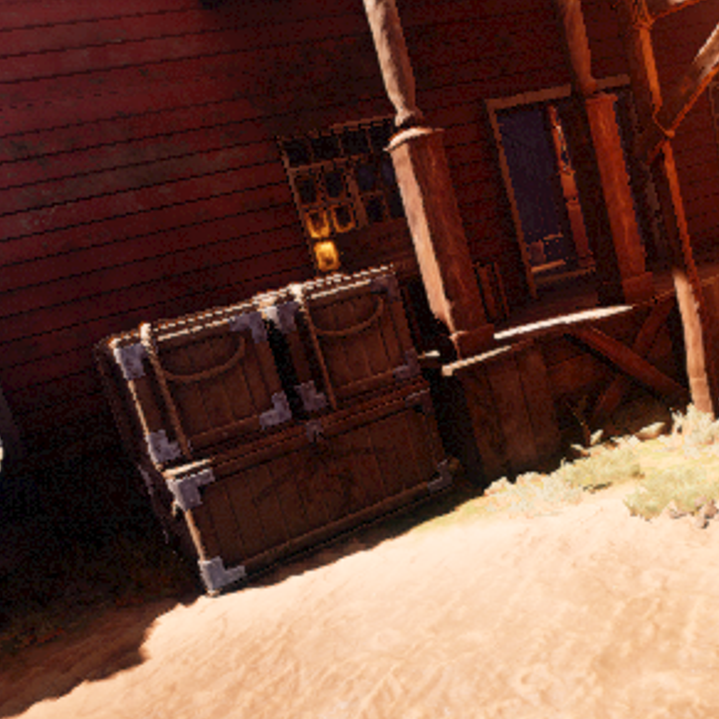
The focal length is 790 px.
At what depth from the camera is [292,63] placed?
8489 millimetres

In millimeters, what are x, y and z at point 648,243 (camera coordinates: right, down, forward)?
(4127, -1595, 11213)

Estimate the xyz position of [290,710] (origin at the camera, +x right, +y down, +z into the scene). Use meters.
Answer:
(-0.31, 1.59, 3.43)

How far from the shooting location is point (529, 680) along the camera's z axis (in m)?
3.10

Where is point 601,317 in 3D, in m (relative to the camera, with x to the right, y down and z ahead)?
(1.94, -0.31, 6.26)

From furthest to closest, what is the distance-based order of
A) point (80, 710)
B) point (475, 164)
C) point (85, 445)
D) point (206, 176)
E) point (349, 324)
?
point (475, 164), point (206, 176), point (85, 445), point (349, 324), point (80, 710)

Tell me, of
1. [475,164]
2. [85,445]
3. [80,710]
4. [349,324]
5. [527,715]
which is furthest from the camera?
[475,164]

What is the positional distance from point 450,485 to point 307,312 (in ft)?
5.71

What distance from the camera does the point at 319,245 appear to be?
343 inches

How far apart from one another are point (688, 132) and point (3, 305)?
849cm

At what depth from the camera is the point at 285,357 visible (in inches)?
231

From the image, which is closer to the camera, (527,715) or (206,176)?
(527,715)

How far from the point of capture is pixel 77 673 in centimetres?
459

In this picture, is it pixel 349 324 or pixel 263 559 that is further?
pixel 349 324

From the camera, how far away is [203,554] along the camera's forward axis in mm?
5187

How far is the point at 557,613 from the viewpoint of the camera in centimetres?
360

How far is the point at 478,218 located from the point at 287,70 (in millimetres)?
2587

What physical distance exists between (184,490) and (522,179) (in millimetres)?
18738

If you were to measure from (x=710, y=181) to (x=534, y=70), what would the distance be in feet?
9.90

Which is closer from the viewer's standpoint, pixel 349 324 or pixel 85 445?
pixel 349 324

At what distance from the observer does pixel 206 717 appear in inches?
142

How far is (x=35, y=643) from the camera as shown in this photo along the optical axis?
5.30 meters

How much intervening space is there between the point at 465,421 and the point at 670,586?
2542mm
